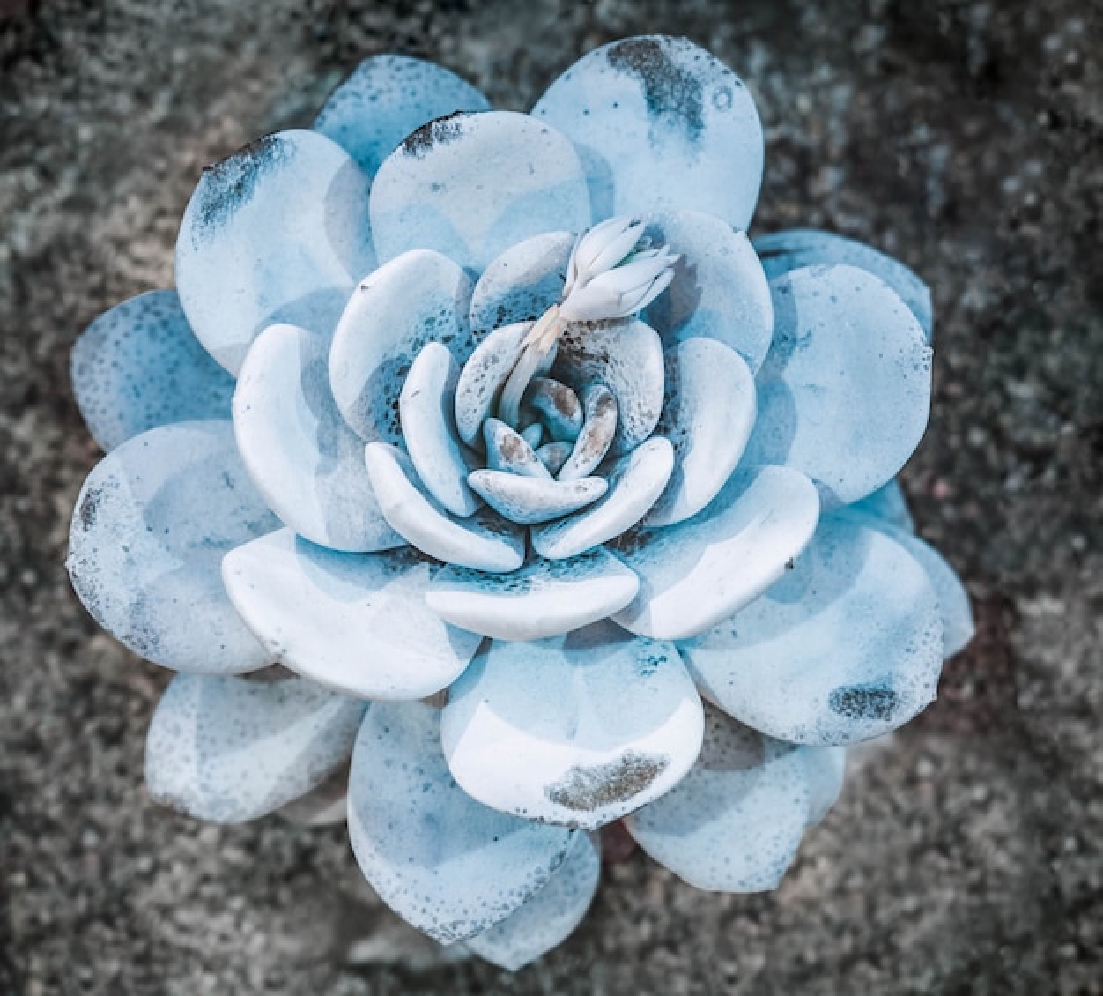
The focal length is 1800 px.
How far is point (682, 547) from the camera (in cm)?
29.2
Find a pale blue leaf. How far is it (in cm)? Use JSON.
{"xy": [573, 725], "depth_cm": 28.9}
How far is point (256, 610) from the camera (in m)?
0.270
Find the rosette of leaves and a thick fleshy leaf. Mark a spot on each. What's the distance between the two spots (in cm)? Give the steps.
Rosette of leaves: at (513, 489), depth: about 28.0 cm
Thick fleshy leaf: at (346, 616), depth: about 28.5 cm
Offset in the image plane: about 3.3 cm
Depth offset = 28.5 - 28.0 = 0.5 cm
Total distance = sqrt(offset in the image plane^2 + depth offset^2) = sqrt(3.3^2 + 0.5^2) = 3.3 cm
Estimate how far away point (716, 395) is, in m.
0.287
